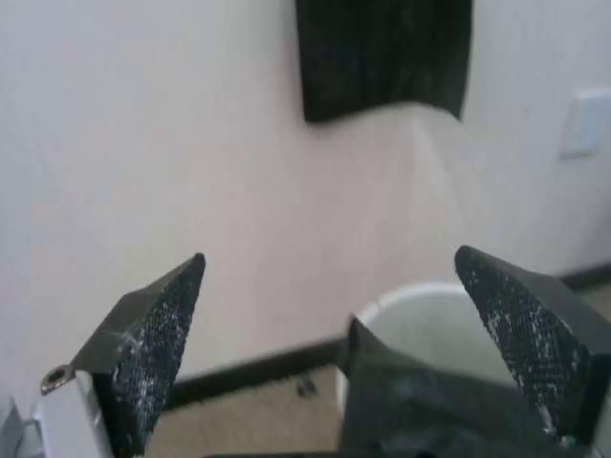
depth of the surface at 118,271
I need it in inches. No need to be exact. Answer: Around 20 inches
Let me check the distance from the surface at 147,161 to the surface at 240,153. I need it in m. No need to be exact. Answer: Around 0.14 meters
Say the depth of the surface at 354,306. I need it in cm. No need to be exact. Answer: Around 65 centimeters
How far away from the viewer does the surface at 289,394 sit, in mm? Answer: Around 648 millimeters
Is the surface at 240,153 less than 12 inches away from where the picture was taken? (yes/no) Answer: No
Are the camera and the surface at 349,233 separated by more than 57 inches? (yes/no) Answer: No
